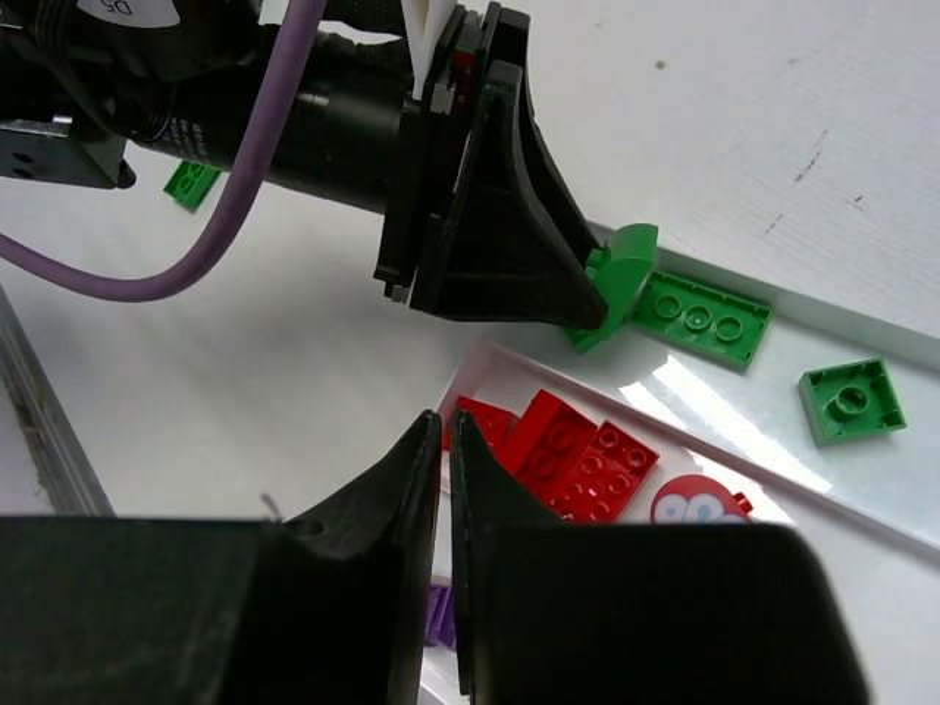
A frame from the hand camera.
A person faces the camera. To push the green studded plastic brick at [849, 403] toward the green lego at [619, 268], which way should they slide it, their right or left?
Right
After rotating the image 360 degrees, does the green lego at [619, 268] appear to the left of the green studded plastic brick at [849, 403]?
Yes
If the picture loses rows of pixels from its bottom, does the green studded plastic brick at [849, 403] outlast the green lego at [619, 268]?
No
